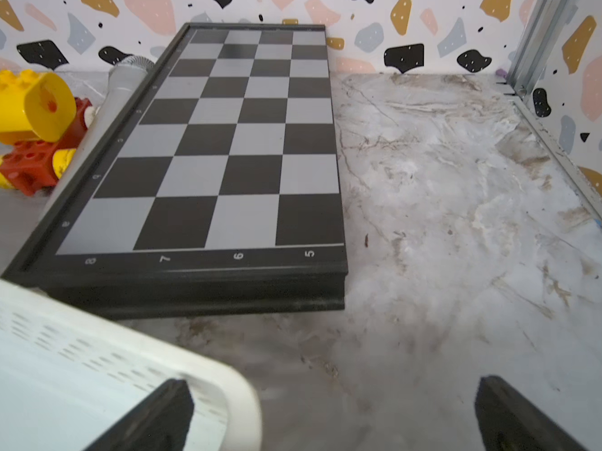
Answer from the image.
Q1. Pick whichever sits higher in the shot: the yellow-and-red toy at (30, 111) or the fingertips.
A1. The yellow-and-red toy at (30, 111)

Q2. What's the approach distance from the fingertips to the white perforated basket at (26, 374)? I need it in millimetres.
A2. ~42 millimetres

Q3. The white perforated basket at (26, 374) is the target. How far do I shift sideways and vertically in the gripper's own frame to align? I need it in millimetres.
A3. 159 millimetres to the left and 48 millimetres down

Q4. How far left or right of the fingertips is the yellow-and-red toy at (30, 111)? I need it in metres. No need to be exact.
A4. 0.23 metres to the left

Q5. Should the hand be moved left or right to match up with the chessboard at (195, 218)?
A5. Left

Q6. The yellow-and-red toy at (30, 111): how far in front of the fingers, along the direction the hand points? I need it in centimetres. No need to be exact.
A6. ~17 centimetres

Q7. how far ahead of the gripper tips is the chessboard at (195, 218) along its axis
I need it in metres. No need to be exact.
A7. ~0.10 metres

